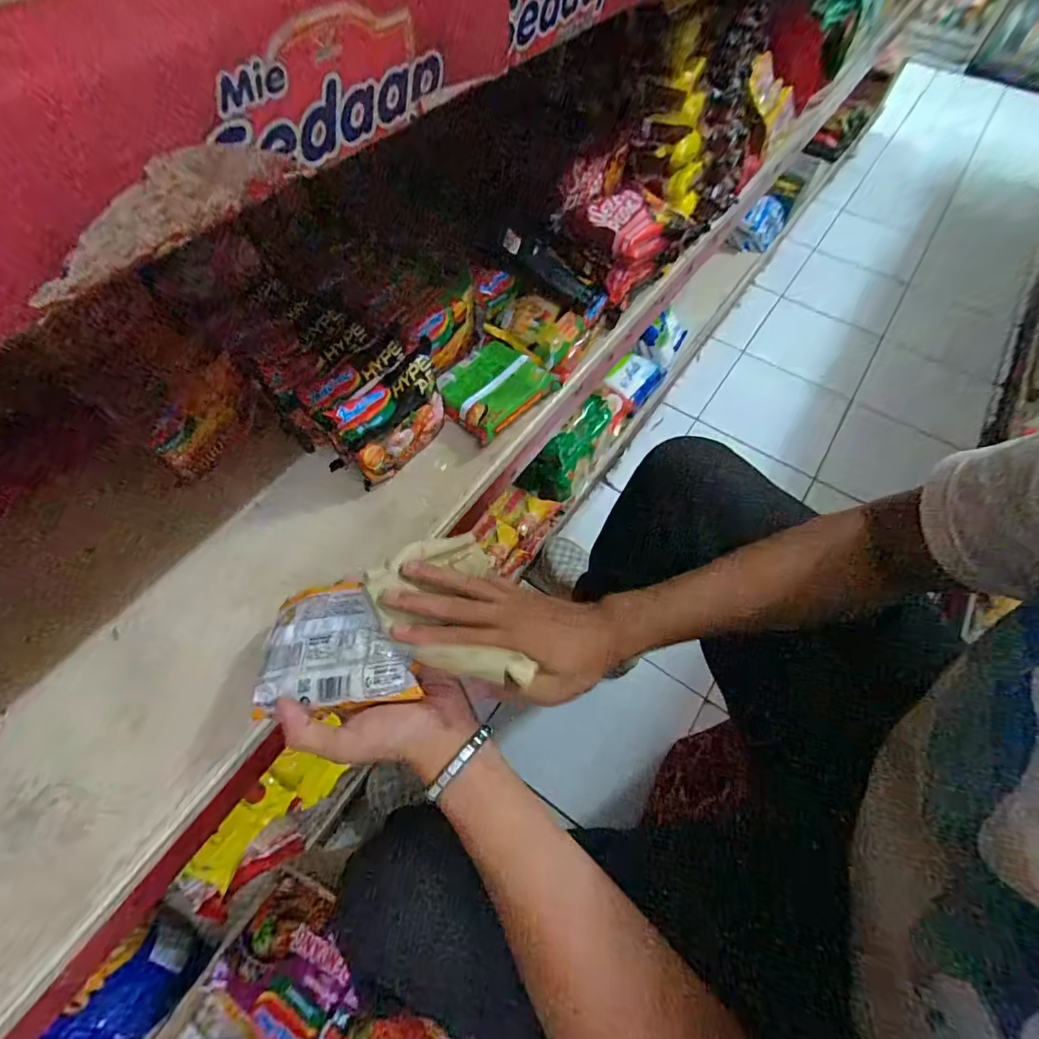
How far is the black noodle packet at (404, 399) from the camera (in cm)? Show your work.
Edges: (329, 471), (436, 381)
Physical span ≈ 14.8 cm
Apparent span = √((436 − 329)² + (471 − 381)²) = 140 px
Focal length ≈ 500 px
Distance = focal length × physical span ÷ apparent span = 500 × 14.8 ÷ 140 = 52.9 cm
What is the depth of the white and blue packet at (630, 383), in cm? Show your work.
Edges: (653, 361), (622, 400)
Physical span ≈ 11.3 cm
Apparent span = √((653 − 622)² + (400 − 361)²) = 50 px
Distance = focal length × physical span ÷ apparent span = 500 × 11.3 ÷ 50 = 113.0 cm
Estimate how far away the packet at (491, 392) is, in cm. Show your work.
Edges: (453, 419), (530, 357)
Physical span ≈ 11.7 cm
Apparent span = √((530 − 453)² + (419 − 357)²) = 99 px
Distance = focal length × physical span ÷ apparent span = 500 × 11.7 ÷ 99 = 59.1 cm
